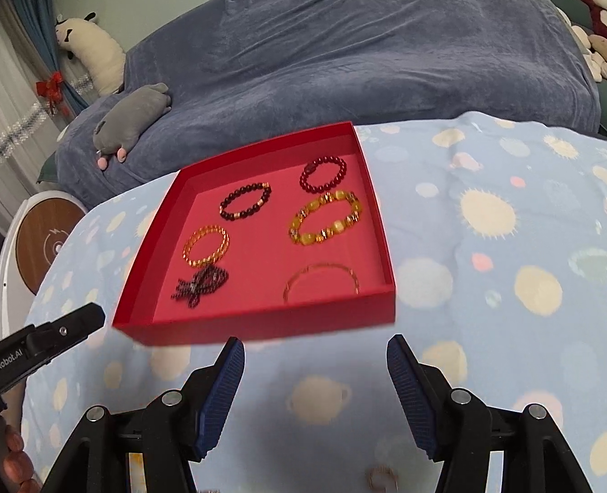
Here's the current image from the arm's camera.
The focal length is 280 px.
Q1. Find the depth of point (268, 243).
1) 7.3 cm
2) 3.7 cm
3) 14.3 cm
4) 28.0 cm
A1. 4

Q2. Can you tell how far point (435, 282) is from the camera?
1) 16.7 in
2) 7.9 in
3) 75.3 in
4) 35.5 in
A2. 2

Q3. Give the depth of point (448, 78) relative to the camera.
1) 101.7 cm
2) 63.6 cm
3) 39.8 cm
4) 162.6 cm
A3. 2

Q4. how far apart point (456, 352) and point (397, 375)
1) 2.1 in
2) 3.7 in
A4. 2

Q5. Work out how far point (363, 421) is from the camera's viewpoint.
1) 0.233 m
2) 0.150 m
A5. 2

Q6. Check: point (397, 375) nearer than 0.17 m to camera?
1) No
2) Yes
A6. 2

